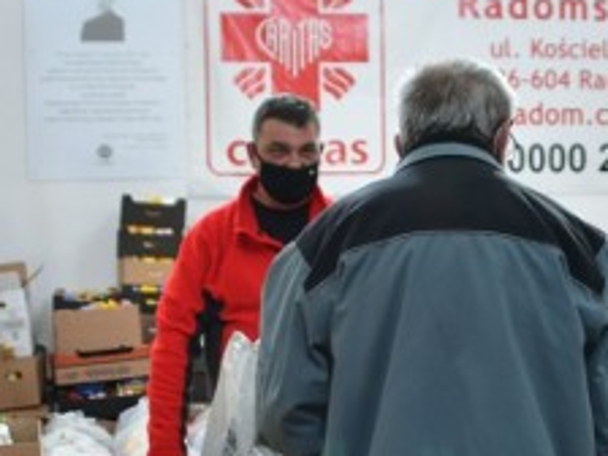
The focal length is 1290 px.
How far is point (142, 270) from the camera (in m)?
6.742
